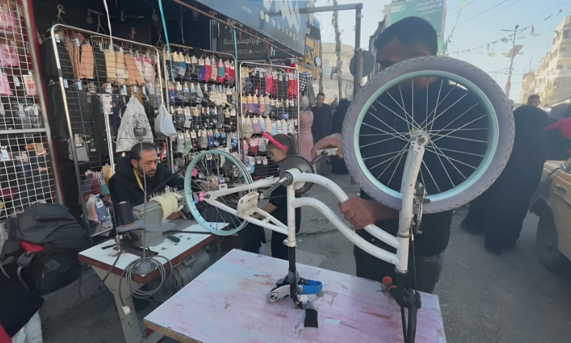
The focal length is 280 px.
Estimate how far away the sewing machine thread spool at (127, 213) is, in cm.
176.6
